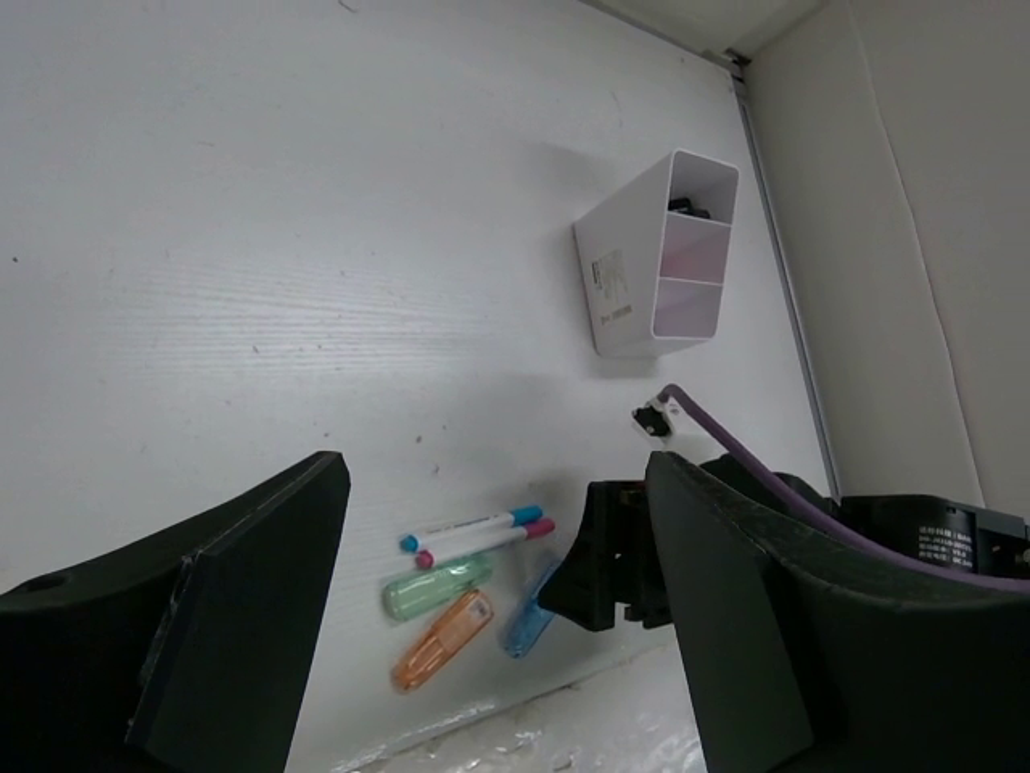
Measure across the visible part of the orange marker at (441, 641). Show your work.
Physical span ~ 8.4 cm
Edges: (397, 686), (486, 597)
Apparent span = sqrt((486 - 397)**2 + (686 - 597)**2) = 126 px
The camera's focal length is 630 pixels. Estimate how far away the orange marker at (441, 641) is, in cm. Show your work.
Depth = focal length * physical span / apparent span = 630 * 8.4 / 126 = 42.0 cm
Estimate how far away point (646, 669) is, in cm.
54.7
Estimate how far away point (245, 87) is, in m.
0.452
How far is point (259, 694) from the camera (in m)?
0.100
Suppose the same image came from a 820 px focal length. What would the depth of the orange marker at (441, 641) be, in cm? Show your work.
Depth = focal length * physical span / apparent span = 820 * 8.4 / 126 = 54.7 cm
